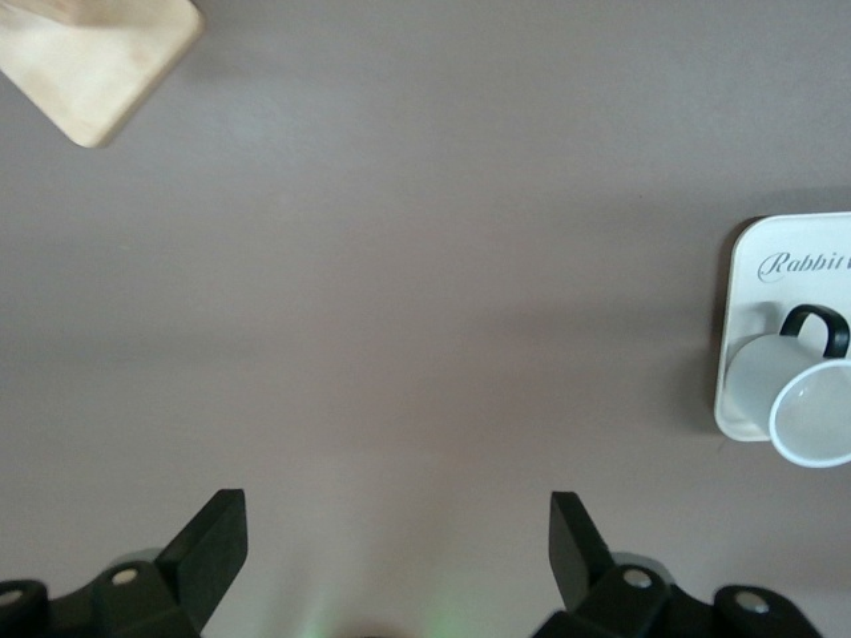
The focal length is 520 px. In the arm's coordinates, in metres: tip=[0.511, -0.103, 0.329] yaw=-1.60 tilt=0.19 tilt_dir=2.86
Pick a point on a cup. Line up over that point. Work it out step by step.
Cup: at (787, 386)
Spot straight below the gripper: (435, 294)
Gap right in the picture ≈ 0.287 m
Gap up in the picture ≈ -0.060 m
Picture right, in the arm's axes = (cos(yaw), sin(yaw)) = (cos(-1.60), sin(-1.60)) = (-0.029, -1.000)
Picture up, in the arm's axes = (-sin(yaw), cos(yaw)) = (1.000, -0.029)
Move = gap right × picture right + gap up × picture up = 0.287 × (-0.029, -1.000) + (-0.060) × (1.000, -0.029) = (-0.068, -0.285) m
New position = tip + move = (0.511, -0.103) + (-0.068, -0.285) = (0.443, -0.388) m
Distance to move = √((-0.068)² + (-0.285)²) = 0.293 m
Already lined up (within 0.02 m)? 0.293 ≥ 0.02, so no
